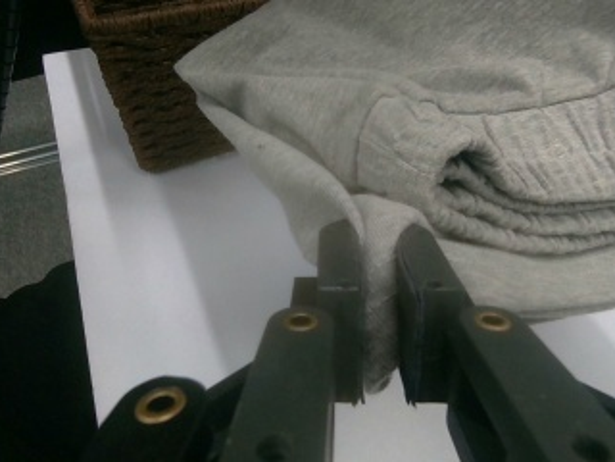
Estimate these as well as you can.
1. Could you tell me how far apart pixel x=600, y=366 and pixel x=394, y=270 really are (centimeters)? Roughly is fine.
24 cm
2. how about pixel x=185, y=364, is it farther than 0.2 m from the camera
yes
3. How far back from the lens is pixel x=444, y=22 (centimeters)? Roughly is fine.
15 cm
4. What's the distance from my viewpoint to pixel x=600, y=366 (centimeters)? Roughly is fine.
25 cm
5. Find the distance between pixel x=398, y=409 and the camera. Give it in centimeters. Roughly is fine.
24 cm
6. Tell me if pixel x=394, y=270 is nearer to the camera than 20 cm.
yes
